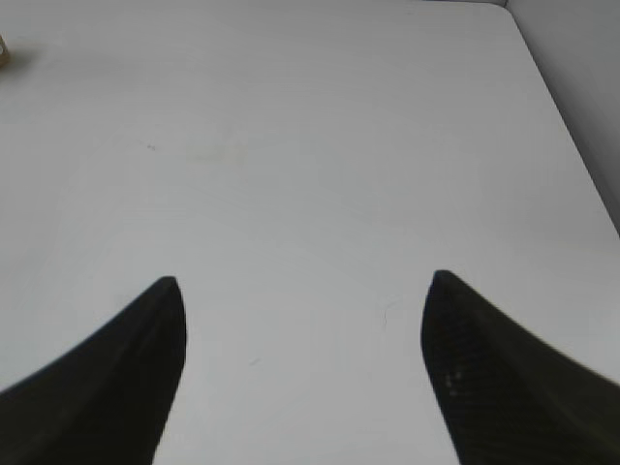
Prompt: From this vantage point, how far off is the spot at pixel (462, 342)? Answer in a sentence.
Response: It's about 9.9 centimetres away.

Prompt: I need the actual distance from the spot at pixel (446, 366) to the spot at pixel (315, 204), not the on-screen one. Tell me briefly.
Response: Approximately 30.1 centimetres.

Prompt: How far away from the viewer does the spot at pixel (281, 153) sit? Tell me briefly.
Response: About 43.9 centimetres.

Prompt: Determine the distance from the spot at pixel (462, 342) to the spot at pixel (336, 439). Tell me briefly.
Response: Somewhere around 22.3 centimetres.

